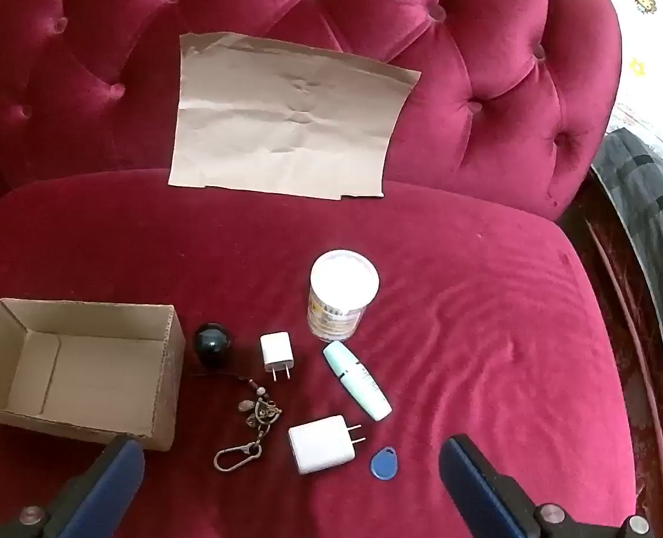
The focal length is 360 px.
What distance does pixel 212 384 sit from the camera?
0.321 meters

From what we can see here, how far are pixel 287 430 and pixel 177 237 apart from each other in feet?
0.896

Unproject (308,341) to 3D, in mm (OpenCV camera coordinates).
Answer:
(-23, 75, 366)

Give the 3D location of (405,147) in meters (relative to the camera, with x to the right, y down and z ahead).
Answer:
(0.116, -0.191, 0.527)

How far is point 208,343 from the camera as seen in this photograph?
1.011ft

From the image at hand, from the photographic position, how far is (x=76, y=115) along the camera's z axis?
1.411ft

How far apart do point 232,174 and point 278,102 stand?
0.402 ft

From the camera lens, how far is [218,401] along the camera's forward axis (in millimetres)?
312

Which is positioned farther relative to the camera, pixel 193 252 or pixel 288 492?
pixel 193 252

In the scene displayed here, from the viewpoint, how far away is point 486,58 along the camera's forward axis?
0.430 metres

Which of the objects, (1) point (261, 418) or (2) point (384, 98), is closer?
(1) point (261, 418)

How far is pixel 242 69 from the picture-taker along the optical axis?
1.354 feet

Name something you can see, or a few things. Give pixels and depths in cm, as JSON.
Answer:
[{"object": "cardboard box", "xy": [79, 373], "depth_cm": 29.3}]

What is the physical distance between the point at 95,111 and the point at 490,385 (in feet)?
2.212

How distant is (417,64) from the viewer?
17.41 inches

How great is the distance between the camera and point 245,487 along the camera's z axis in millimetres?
268

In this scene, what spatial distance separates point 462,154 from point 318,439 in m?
0.479

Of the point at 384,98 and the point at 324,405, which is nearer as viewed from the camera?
the point at 324,405
